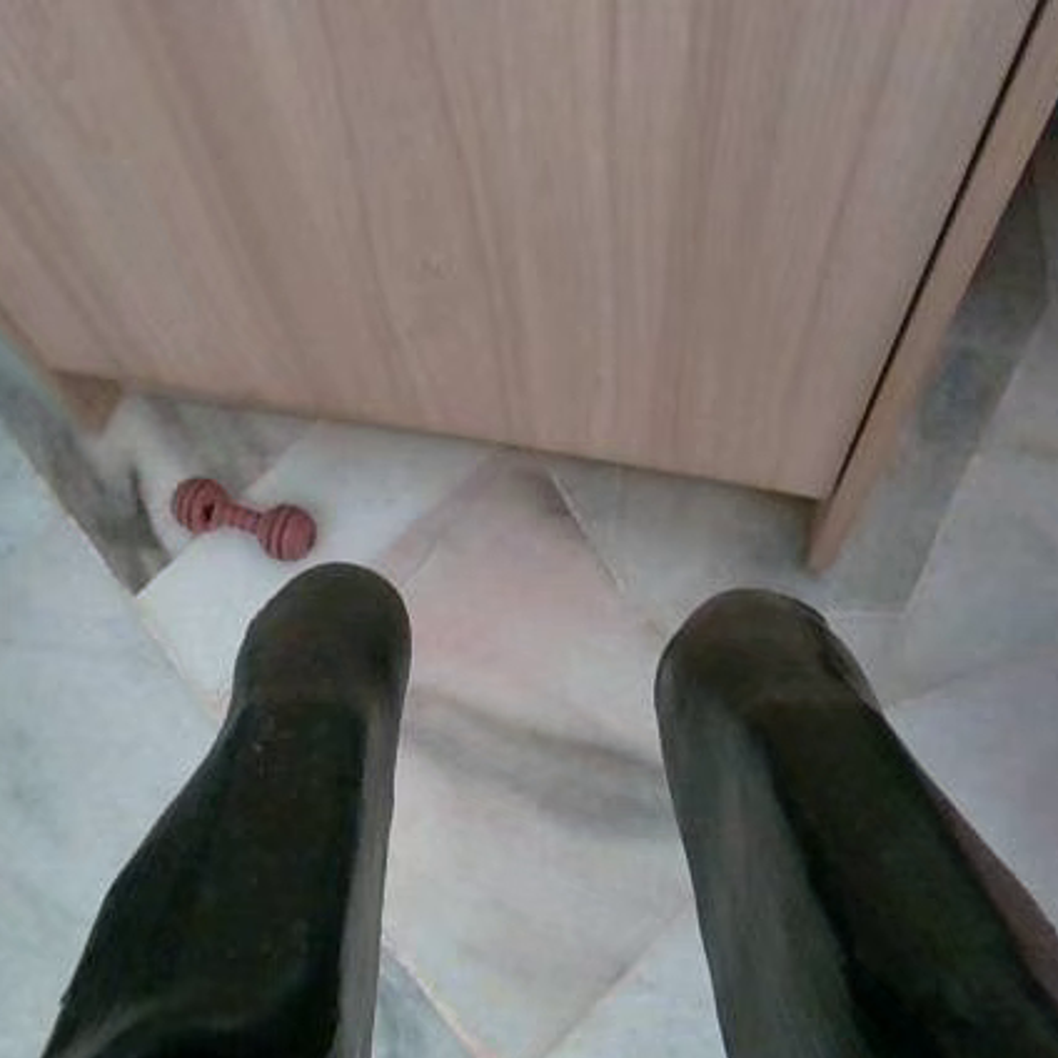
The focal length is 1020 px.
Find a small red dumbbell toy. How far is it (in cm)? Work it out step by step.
Pixel: (243, 517)
Edge pixels: (176, 497), (316, 542)
Apparent size = √((316 − 176)² + (542 − 497)²) = 147 px
Actual size ≈ 11.3 cm
Distance = focal length × actual size / apparent size = 1020 × 11.3 / 147 = 78.4 cm
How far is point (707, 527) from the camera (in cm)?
71.3
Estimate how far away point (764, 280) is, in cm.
45.8
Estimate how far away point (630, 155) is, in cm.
41.5
